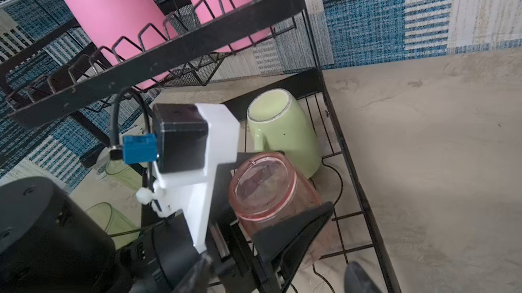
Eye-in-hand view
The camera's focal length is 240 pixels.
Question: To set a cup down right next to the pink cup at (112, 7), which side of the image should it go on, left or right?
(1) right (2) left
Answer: (2)

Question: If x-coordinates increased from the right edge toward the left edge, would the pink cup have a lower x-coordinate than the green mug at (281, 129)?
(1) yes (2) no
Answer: (2)

